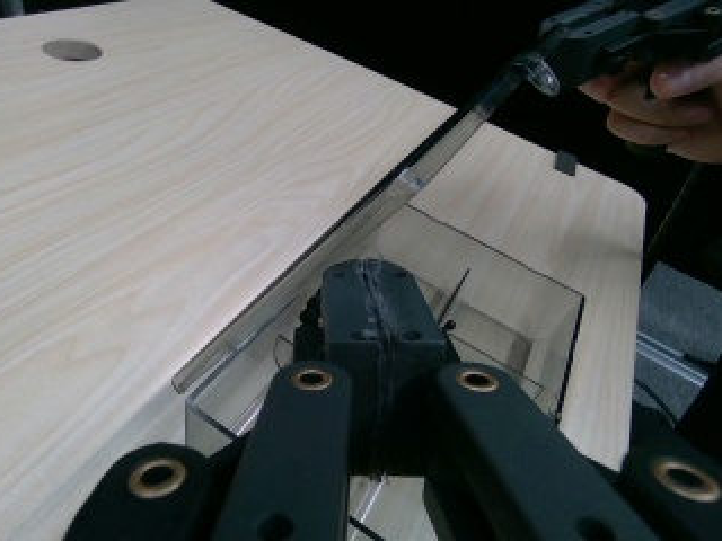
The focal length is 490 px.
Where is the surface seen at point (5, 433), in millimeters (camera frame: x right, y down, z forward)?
(-141, 65, 182)

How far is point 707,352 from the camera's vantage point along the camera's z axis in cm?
141.9

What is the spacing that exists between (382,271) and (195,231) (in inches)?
8.44

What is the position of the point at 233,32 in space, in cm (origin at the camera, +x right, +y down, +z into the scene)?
(-14.7, -27.3, 54.9)

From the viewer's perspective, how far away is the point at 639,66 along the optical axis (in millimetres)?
278

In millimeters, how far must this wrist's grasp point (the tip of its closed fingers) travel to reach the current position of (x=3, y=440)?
166

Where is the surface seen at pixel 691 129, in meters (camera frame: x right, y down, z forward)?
(0.196, -0.084, 0.307)

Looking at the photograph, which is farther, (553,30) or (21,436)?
(553,30)

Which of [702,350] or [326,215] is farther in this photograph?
[702,350]

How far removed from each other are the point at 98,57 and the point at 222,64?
0.376ft

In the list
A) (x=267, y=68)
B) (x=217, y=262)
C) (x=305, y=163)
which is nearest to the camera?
(x=217, y=262)

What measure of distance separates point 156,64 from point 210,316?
31.4 cm

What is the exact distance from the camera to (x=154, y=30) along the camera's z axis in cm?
50.0

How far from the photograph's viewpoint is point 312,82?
505 mm

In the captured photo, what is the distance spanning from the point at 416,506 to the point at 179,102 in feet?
1.177

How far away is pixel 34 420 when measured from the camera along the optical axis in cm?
18.9

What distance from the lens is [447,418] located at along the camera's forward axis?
0.069m

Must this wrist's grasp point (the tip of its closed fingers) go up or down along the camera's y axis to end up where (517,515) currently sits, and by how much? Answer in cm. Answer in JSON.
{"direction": "down", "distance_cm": 1.8}

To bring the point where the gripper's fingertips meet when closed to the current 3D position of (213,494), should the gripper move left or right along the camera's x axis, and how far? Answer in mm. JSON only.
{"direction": "left", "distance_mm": 17}

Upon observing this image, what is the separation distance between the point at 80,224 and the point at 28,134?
4.18 inches

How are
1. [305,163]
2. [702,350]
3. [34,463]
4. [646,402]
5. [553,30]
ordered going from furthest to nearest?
[702,350]
[646,402]
[305,163]
[553,30]
[34,463]

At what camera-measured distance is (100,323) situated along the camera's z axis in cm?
23.0

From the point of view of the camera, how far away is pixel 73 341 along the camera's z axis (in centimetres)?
21.9

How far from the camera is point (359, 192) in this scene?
377mm

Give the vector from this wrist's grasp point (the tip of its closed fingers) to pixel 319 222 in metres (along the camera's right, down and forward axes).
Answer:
(-0.029, -0.041, 0.224)

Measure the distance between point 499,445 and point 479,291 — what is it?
25.2 cm

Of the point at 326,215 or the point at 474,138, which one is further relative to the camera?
the point at 474,138
